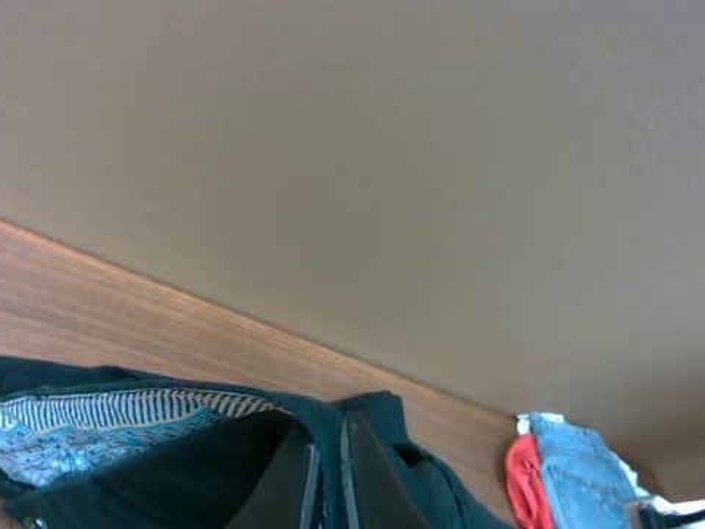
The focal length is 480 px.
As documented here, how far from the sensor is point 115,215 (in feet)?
1.56

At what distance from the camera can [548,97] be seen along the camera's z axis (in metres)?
0.40

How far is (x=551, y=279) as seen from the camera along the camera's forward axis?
55.2cm

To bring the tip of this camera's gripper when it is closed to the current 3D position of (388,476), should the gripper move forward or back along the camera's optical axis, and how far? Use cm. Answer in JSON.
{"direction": "back", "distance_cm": 2.8}

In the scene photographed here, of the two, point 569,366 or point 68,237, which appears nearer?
point 68,237

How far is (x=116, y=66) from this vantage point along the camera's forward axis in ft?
1.24

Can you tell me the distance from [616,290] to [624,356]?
147 mm

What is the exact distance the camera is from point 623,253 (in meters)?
0.52

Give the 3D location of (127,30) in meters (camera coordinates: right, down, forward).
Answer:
(-0.174, -0.180, 0.358)

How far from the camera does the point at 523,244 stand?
0.51 meters

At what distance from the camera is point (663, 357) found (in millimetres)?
662

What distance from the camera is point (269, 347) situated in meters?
0.57

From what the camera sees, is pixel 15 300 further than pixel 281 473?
Yes

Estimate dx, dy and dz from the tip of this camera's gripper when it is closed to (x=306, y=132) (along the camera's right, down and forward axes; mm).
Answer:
(-37, -150, 325)

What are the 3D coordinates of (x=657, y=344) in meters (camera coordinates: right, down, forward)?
(0.403, 0.106, 0.640)

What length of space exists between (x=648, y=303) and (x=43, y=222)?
69.1 centimetres

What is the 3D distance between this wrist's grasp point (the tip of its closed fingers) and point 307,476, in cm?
2.8

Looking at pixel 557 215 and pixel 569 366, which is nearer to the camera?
pixel 557 215

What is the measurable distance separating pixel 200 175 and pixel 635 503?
0.44 metres

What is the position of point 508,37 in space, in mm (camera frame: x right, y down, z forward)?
(118, -172, 363)

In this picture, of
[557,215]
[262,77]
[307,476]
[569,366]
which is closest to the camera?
[307,476]

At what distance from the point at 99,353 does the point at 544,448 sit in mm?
615

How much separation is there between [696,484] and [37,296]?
107.1 centimetres

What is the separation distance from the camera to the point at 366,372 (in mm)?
643

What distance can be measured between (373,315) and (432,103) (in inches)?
10.90

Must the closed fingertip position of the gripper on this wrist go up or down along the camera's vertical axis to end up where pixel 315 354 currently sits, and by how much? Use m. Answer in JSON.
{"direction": "down", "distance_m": 0.082}

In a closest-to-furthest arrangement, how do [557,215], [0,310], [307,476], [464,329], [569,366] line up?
[307,476], [0,310], [557,215], [464,329], [569,366]
